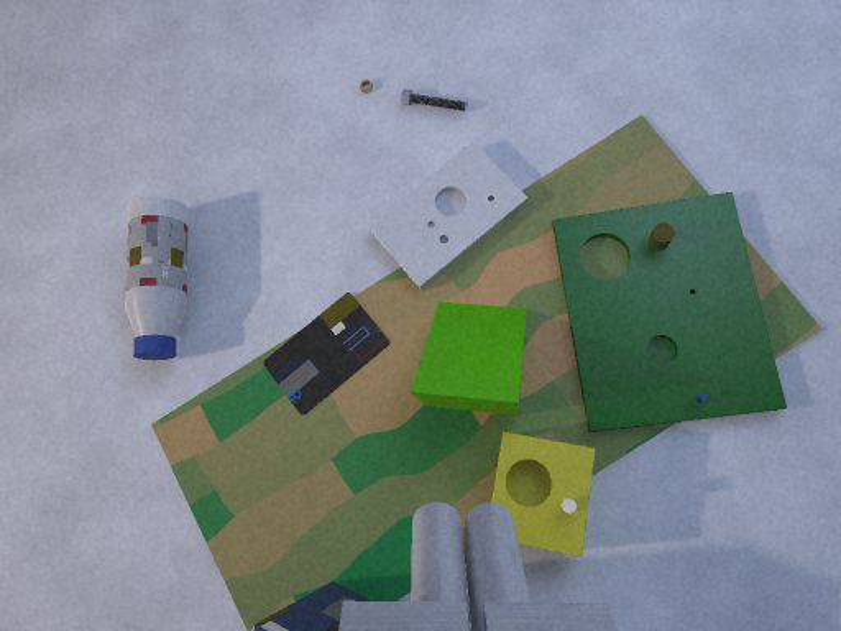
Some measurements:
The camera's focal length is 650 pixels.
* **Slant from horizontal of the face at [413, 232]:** 0 degrees
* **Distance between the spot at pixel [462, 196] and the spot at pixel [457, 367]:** 6.0 inches
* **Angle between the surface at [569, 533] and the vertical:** 90 degrees
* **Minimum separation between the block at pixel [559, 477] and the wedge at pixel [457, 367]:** 0.6 inches
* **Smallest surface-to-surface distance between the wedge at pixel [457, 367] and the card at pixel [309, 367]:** 1.3 inches
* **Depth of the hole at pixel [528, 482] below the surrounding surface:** 0.6 inches
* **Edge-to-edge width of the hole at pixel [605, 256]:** 1.4 inches
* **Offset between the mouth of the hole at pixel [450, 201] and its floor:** 0.3 inches
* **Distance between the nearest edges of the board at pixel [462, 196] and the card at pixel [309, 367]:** 1.7 inches
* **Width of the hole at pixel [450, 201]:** 1.0 inches
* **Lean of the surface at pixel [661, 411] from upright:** 90 degrees
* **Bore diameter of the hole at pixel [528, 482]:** 1.2 inches
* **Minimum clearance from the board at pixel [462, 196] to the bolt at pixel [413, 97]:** 1.3 inches
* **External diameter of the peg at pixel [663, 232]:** 0.6 inches
